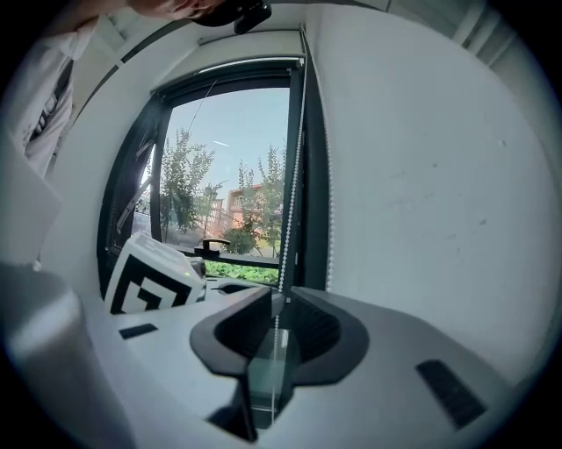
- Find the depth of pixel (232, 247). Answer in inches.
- 19.8 in
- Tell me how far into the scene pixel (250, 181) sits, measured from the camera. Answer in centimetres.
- 47.2 cm
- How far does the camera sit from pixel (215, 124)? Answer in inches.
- 18.1 in
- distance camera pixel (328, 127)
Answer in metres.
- 0.226 m
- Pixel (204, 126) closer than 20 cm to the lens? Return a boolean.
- False
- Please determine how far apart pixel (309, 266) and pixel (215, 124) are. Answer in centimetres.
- 64.7 cm
